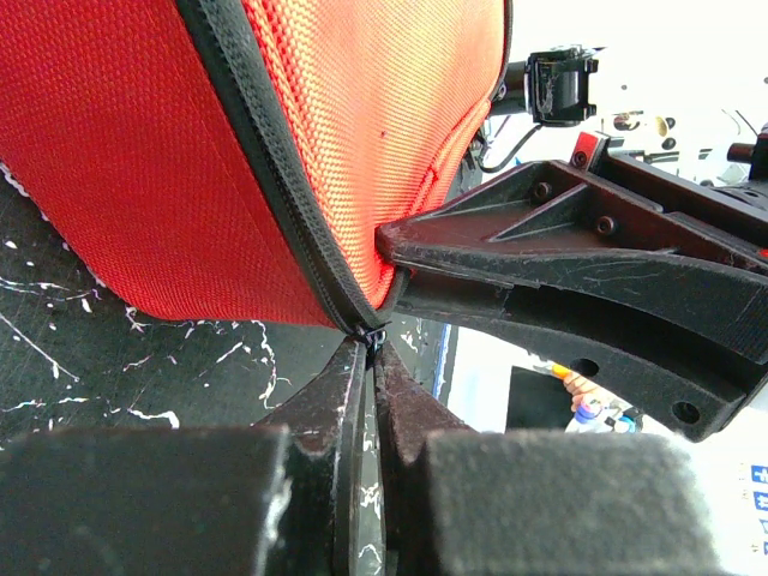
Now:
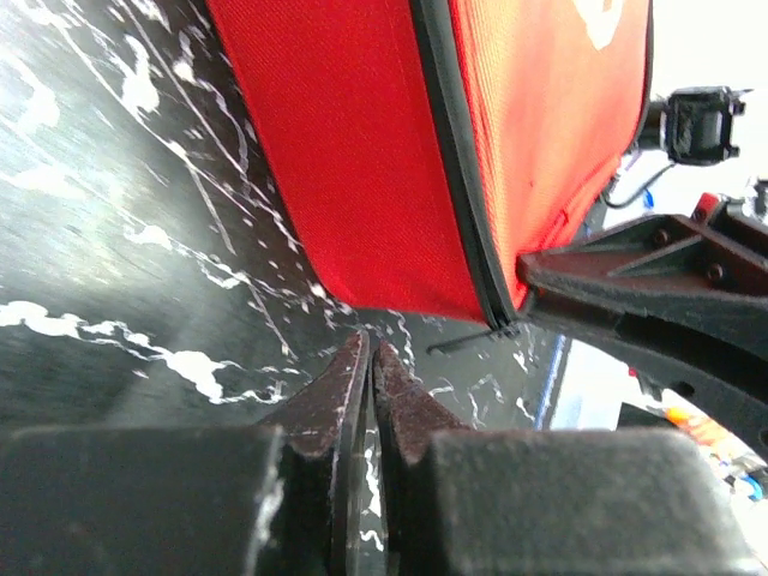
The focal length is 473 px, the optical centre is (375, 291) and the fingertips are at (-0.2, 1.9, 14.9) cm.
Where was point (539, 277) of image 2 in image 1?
[407, 254]
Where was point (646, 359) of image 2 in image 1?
[542, 339]
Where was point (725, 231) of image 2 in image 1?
[609, 175]
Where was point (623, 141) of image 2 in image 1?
[490, 81]
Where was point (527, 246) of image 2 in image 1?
[389, 214]
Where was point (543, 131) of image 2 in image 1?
[387, 61]
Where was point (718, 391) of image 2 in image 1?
[624, 366]
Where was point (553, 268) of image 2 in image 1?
[423, 239]
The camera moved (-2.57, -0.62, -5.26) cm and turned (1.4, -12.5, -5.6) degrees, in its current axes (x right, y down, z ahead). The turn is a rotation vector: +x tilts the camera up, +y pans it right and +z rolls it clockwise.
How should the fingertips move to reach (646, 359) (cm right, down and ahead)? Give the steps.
Match in image 1: (542, 339)
Lens distortion: too large to triangulate
Depth ≈ 19.6 cm
Right of the camera ≈ 11.4 cm
Down from the camera ≈ 2.9 cm
From the fingertips = (right, down, depth) − fingertips = (11.4, 2.9, 19.6) − (-0.2, 1.9, 14.9) = (11.6, 1.0, 4.7) cm
Would closing now pinch that exact spot? no
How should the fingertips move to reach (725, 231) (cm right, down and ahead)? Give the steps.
Match in image 1: (609, 175)
Lens distortion: too large to triangulate
Depth ≈ 21.2 cm
Right of the camera ≈ 15.9 cm
Down from the camera ≈ -2.7 cm
From the fingertips = (right, down, depth) − fingertips = (15.9, -2.7, 21.2) − (-0.2, 1.9, 14.9) = (16.1, -4.6, 6.3) cm
Would closing now pinch that exact spot? no
